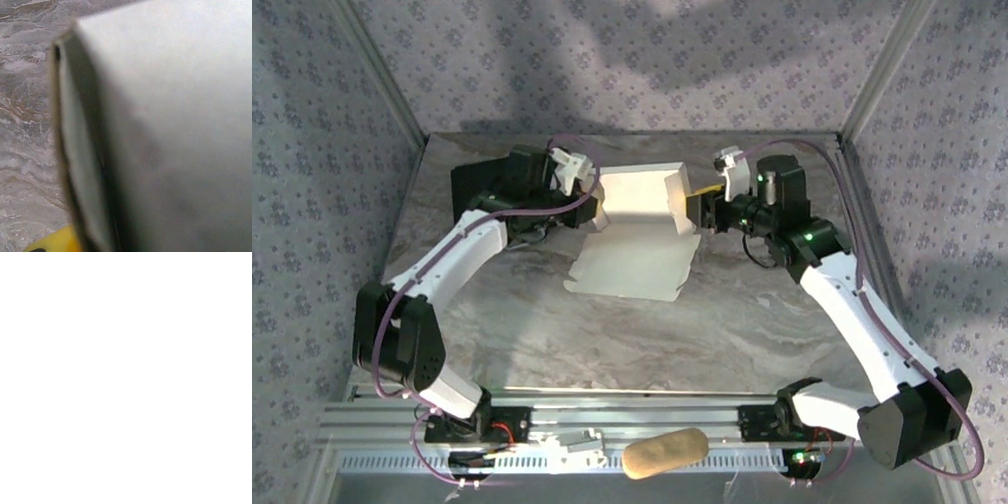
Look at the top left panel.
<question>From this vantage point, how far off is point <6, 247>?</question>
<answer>Around 23.9 centimeters.</answer>
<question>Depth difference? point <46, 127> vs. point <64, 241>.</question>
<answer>Just about 22.9 centimeters.</answer>
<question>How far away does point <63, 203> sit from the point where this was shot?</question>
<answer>Maybe 27.5 centimeters.</answer>
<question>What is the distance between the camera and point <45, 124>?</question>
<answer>Depth: 30.1 centimeters.</answer>
